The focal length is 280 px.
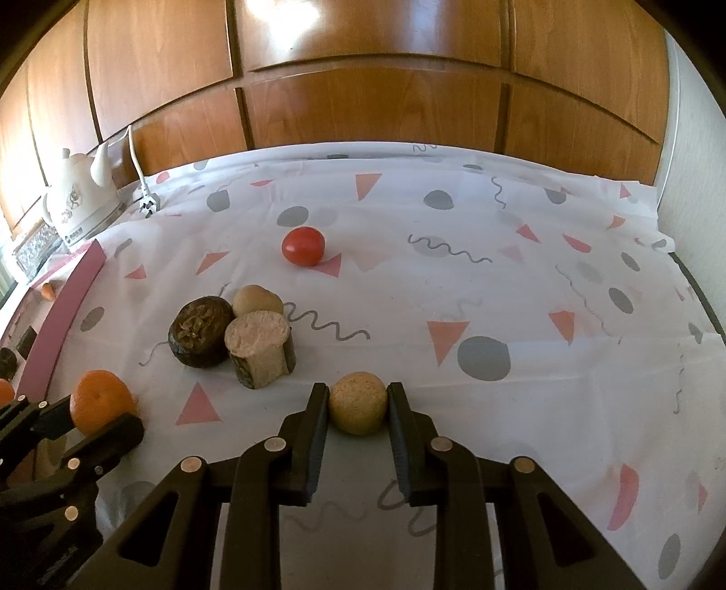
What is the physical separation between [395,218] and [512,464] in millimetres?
213

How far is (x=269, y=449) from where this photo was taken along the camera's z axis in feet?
0.243

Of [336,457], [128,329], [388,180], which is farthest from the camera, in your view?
[388,180]

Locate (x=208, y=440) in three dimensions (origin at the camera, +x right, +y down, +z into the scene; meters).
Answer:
(-0.069, 0.058, 0.108)

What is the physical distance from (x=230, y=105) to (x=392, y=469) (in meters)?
0.493

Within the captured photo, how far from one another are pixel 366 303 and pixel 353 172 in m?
0.156

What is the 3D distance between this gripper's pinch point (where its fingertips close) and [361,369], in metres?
0.012

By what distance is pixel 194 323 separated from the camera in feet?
0.428

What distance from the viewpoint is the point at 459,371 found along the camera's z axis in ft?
0.429

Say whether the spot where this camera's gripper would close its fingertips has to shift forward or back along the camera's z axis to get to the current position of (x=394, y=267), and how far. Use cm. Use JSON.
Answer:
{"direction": "forward", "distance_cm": 6.0}

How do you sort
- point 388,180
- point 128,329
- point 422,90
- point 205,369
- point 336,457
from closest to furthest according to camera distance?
point 336,457
point 205,369
point 128,329
point 388,180
point 422,90

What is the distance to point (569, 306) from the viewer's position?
0.156 meters

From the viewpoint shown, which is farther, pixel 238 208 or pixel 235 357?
pixel 238 208

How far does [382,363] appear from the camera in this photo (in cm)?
13.7

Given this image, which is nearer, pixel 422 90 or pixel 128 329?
pixel 128 329

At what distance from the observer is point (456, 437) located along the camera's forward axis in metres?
0.107

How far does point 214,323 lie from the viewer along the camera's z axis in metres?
0.132

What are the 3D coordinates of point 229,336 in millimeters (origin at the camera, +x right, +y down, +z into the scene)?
(-59, 9, 121)

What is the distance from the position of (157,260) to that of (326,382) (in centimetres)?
21.0

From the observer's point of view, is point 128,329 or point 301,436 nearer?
point 301,436

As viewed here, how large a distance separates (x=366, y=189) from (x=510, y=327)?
0.597ft

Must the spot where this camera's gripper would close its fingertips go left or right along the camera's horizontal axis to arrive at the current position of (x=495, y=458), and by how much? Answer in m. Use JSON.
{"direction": "right", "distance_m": 0.059}

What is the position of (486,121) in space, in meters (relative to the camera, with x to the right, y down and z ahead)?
(0.189, -0.283, 0.300)

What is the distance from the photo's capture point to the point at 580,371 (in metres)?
0.121

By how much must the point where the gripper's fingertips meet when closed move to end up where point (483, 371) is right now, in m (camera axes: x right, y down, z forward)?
(0.063, -0.009, 0.000)

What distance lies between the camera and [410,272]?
185 mm

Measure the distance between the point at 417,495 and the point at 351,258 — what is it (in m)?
0.163
